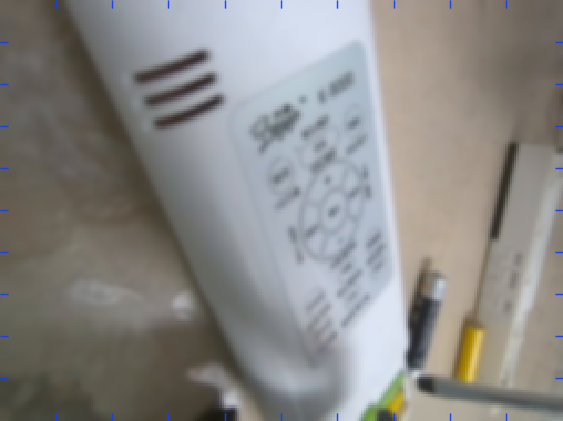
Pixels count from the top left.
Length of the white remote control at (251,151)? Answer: 0.060 m
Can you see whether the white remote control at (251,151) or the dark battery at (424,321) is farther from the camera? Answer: The dark battery
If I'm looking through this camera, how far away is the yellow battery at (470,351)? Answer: 0.217 m
